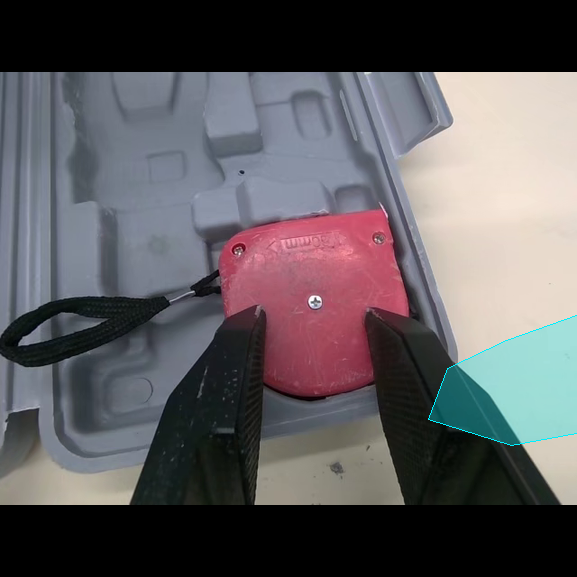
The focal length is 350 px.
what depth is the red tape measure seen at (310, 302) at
0.104 metres
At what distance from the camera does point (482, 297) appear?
0.129 metres
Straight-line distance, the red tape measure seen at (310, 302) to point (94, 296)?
0.069 metres
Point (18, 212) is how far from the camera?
0.114 metres
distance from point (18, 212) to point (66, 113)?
0.047 metres
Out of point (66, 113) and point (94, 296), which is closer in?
point (94, 296)
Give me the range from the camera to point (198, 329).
0.114 metres
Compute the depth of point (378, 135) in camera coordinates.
0.125 metres
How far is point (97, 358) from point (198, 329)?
0.031 metres
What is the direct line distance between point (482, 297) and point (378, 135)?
0.070 metres
